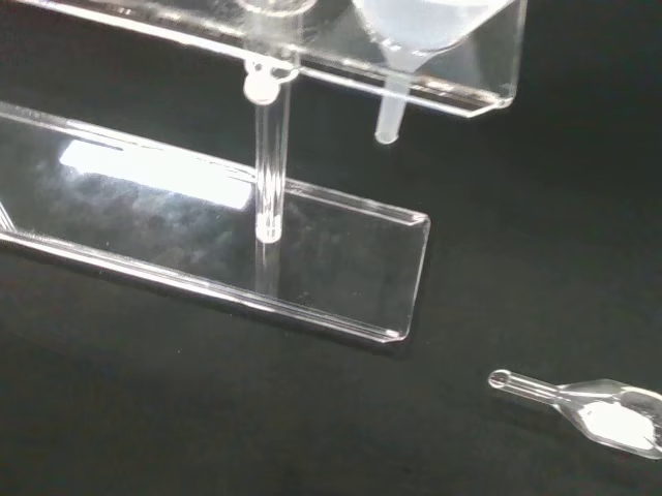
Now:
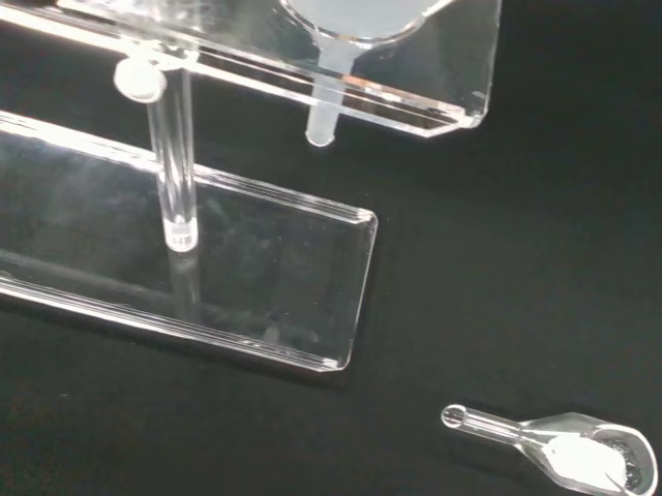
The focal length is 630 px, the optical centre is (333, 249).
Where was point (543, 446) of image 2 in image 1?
[578, 408]
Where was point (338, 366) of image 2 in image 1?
[399, 336]
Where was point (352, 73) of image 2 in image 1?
[415, 72]
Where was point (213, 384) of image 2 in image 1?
[295, 348]
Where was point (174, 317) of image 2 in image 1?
[263, 293]
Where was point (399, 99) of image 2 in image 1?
[449, 89]
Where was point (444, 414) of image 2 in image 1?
[490, 378]
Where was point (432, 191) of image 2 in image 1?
[477, 199]
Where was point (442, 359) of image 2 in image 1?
[487, 335]
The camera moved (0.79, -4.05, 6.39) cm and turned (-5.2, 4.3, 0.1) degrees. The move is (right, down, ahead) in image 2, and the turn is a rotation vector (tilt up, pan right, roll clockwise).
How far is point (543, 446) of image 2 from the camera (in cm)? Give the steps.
Match in image 1: (578, 408)
Lens distortion: small
With the camera's turn undone = (578, 408) rotated by (5.2, -4.3, -0.1) degrees = (521, 345)
Disparity in y = 345 - 446 = -101 px
Pixels from centre = 345 - 249 = 96 px
Depth = (focal length * move down - pixels from centre * move ahead) / disparity = (630 * (-4.05) - 96 * 6.39) / (-101) = (-2551.5 - 613.44) / (-101) = -3164.94 / (-101) = 31.3 cm
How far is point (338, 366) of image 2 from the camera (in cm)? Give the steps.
Match in image 1: (399, 336)
Lens distortion: small
With the camera's turn undone = (399, 336) rotated by (5.2, -4.3, -0.1) degrees = (351, 278)
Disparity in y = 278 - 366 = -88 px
Pixels from centre = 278 - 249 = 29 px
Depth = (focal length * move down - pixels from centre * move ahead) / disparity = (630 * (-4.05) - 29 * 6.39) / (-88) = (-2551.5 - 185.31) / (-88) = -2736.81 / (-88) = 31.1 cm
